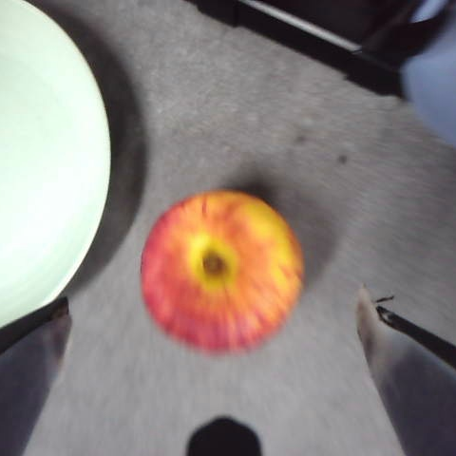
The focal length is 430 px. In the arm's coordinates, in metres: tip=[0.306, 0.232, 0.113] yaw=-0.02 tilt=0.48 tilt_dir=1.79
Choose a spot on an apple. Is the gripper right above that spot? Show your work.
Apple: pixel (221, 268)
Spot straight below the gripper: (228, 300)
Offset right in the picture: about -0.002 m
Offset up in the picture: about 0.013 m
Picture right, in the arm's axes = (cos(yaw), sin(yaw)) = (cos(-0.02), sin(-0.02)) = (1.000, -0.020)
Picture up, in the arm's axes = (-sin(yaw), cos(yaw)) = (0.020, 1.000)
Move = offset right * picture right + offset up * picture up = -0.002 * (1.000, -0.020) + 0.013 * (0.020, 1.000) = (-0.002, 0.013) m
Goal = tip + move = (0.306, 0.232) + (-0.002, 0.013) = (0.304, 0.245) m
Length of the move = sqrt((-0.002)^2 + 0.013^2) = 0.013 m
Lined up (within 0.02 m)? 0.013 < 0.02, so yes
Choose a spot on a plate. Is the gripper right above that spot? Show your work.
Plate: pixel (10, 149)
Spot straight below the gripper: (228, 300)
Offset right in the picture: about -0.130 m
Offset up in the picture: about 0.078 m
Picture right, in the arm's axes = (cos(yaw), sin(yaw)) = (cos(-0.02), sin(-0.02)) = (1.000, -0.020)
Picture up, in the arm's axes = (-sin(yaw), cos(yaw)) = (0.020, 1.000)
Move = offset right * picture right + offset up * picture up = -0.130 * (1.000, -0.020) + 0.078 * (0.020, 1.000) = (-0.128, 0.081) m
Goal = tip + move = (0.306, 0.232) + (-0.128, 0.081) = (0.178, 0.313) m
Length of the move = sqrt((-0.128)^2 + 0.081^2) = 0.151 m
Lined up (within 0.02 m)? 0.151 >= 0.02, so no
